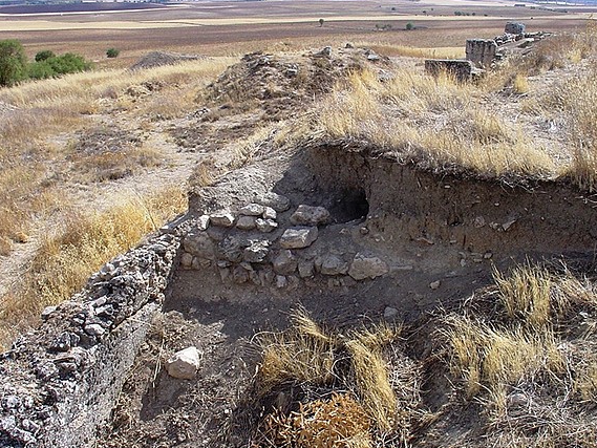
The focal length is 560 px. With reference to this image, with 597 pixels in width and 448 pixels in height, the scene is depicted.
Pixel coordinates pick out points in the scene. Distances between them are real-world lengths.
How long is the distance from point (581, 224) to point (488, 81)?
27.1 feet

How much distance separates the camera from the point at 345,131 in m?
6.84

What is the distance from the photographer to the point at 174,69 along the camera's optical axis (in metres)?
26.3

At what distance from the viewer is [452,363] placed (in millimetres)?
4549

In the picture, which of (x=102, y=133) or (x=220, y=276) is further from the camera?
(x=102, y=133)

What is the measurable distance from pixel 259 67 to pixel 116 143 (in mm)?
6066

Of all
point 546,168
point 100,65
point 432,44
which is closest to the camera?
point 546,168

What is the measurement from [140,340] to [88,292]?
71cm

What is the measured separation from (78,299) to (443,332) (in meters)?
3.54

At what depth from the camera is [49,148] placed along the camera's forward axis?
49.3 ft

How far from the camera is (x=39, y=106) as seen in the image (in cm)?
2082

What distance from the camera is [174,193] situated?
10.1 meters

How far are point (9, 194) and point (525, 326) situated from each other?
10.2 metres

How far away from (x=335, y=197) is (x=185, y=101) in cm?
1375

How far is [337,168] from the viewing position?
6.88 meters

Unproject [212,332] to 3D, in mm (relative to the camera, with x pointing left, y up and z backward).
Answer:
(890, -1119, -5728)

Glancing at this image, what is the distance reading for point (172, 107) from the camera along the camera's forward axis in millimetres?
18484

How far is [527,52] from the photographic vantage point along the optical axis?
18.1 m

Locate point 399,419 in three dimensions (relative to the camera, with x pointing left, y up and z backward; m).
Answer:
(-0.80, -1.55, -4.39)

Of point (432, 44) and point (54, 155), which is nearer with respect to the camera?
point (54, 155)

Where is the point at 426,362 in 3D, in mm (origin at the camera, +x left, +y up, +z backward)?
(-1100, -1191, -4755)

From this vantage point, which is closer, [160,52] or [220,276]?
[220,276]

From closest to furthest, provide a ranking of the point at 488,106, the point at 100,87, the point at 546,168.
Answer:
the point at 546,168 → the point at 488,106 → the point at 100,87
